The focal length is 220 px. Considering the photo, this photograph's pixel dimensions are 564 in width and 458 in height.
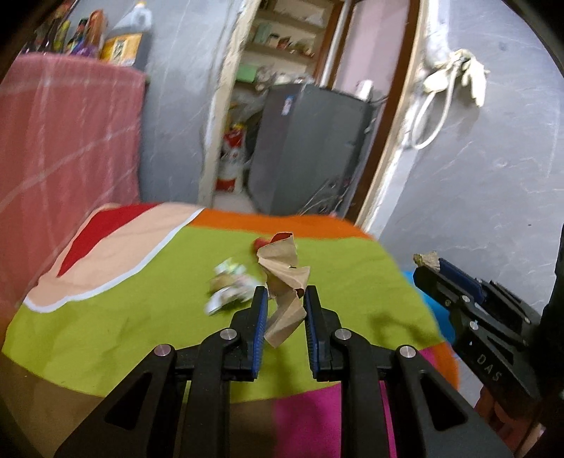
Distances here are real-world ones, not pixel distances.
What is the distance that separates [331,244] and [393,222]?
0.78m

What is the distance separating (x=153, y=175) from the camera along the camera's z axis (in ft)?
1.85

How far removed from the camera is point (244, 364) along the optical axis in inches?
2.56

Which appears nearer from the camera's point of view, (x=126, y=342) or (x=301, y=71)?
(x=126, y=342)

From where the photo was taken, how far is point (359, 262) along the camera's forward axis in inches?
11.38

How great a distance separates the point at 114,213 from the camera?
253 mm

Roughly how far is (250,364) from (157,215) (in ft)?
0.90

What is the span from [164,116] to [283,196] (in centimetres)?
77.6

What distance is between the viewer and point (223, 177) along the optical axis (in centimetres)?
151.0

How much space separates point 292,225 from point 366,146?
3.284 feet

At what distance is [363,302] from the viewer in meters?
0.23

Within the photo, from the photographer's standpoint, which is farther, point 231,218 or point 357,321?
point 231,218

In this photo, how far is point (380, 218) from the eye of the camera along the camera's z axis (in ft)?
3.18

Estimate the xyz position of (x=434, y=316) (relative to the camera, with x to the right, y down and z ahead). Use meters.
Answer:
(0.401, 0.211, 0.445)

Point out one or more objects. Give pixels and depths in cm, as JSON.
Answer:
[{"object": "bright bedspread", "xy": [148, 303], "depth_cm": 16.2}]

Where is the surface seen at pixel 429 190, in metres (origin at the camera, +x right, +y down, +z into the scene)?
(0.614, -0.200, 0.746)

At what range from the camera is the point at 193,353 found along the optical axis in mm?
68

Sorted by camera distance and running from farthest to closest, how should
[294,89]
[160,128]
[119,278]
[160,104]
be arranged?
[294,89], [160,128], [160,104], [119,278]
